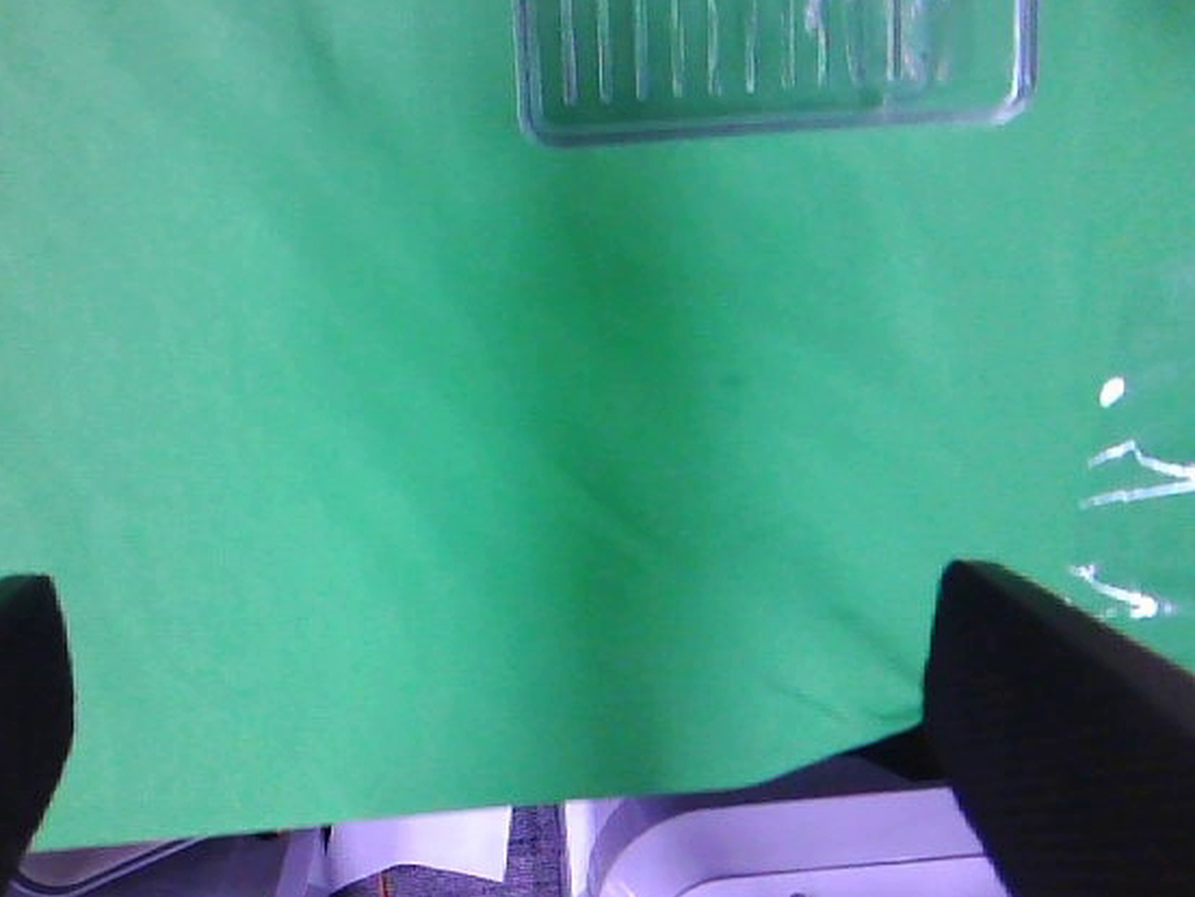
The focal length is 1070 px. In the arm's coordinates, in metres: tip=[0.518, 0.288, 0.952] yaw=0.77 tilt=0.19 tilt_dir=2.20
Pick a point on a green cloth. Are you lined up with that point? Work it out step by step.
Green cloth: at (447, 462)
Where the gripper would land: (466, 341)
Error right in the image ≈ -0.005 m
Error up in the image ≈ -0.040 m
Image right, in the arm's axes = (cos(yaw), sin(yaw)) = (cos(0.77), sin(0.77)) = (0.718, 0.696)
Image up, in the arm's axes = (-sin(yaw), cos(yaw)) = (-0.696, 0.718)
Move = error right × image right + error up × image up = -0.005 × (0.718, 0.696) + (-0.040) × (-0.696, 0.718) = (0.024, -0.032) m
Target = tip + move = (0.518, 0.288) + (0.024, -0.032) = (0.542, 0.256) m
Length of the move = √(0.024² + (-0.032)²) = 0.040 m
Lined up (within 0.02 m)? 0.040 ≥ 0.02, so no
